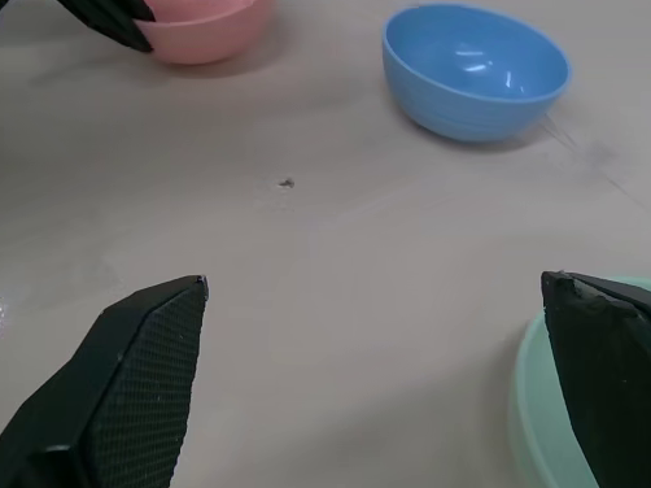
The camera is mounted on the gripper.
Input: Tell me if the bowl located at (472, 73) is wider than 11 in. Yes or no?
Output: No.
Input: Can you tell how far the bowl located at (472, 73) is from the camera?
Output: It's about 395 mm away.
